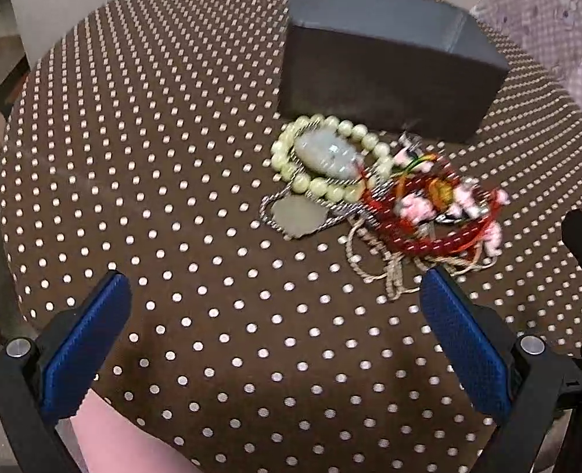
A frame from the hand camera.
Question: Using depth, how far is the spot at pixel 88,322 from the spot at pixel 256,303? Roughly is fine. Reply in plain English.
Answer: Taking depth into account, the spot at pixel 88,322 and the spot at pixel 256,303 are 8 centimeters apart.

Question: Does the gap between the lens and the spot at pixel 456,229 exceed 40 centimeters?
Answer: no

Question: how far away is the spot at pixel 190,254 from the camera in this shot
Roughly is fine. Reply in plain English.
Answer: The camera sees the spot at pixel 190,254 at a depth of 16 centimeters.

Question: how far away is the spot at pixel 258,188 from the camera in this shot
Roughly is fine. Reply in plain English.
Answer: The spot at pixel 258,188 appears at a camera distance of 18 centimeters.

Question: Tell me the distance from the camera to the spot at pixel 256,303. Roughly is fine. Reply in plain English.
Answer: The camera sees the spot at pixel 256,303 at a depth of 15 centimeters.

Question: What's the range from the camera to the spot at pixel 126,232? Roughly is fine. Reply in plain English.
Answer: Along the camera's viewing axis, the spot at pixel 126,232 is 16 centimeters out.

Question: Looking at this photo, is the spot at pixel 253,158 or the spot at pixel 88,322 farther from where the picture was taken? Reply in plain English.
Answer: Out of the spot at pixel 253,158 and the spot at pixel 88,322, the one further from the camera is the spot at pixel 253,158.

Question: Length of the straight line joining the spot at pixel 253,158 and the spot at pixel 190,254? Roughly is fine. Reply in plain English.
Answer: The segment joining the spot at pixel 253,158 and the spot at pixel 190,254 has a length of 7 centimeters.

